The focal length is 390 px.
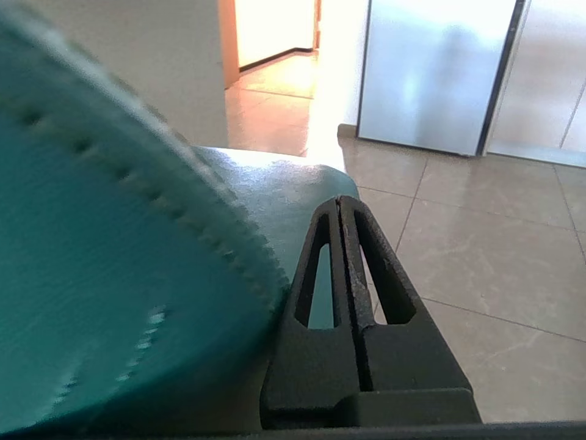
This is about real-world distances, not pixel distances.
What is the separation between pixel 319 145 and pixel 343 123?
227 millimetres

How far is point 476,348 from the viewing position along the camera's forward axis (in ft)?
3.25

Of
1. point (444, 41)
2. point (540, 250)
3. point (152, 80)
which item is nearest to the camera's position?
point (152, 80)

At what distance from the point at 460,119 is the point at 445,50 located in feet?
1.09

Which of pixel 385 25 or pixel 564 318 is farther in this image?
pixel 385 25

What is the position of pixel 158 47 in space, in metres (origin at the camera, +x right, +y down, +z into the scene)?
(-0.250, -0.322, 0.739)

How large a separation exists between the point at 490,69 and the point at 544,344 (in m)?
1.27

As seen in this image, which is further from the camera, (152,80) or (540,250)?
(540,250)

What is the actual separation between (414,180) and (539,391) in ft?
3.55

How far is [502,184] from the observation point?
1.78 m

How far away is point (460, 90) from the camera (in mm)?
1830

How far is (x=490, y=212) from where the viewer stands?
5.131 ft

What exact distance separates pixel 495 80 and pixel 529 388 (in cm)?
138.1

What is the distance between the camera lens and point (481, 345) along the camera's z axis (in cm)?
100.0

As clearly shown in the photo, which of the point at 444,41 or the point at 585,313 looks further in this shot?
the point at 444,41

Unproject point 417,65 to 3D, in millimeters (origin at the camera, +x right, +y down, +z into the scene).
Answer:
(607, -748, 1868)

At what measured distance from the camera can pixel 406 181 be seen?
1.78 meters

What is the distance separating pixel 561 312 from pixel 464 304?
27.8 cm

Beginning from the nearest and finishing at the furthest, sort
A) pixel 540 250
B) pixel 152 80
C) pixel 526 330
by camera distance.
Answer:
pixel 152 80
pixel 526 330
pixel 540 250

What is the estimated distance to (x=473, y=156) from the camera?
203.2cm

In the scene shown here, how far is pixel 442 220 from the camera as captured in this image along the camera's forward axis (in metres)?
1.52

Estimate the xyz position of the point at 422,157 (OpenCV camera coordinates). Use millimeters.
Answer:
(680, -322, 2016)

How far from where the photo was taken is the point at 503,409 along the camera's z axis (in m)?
0.85
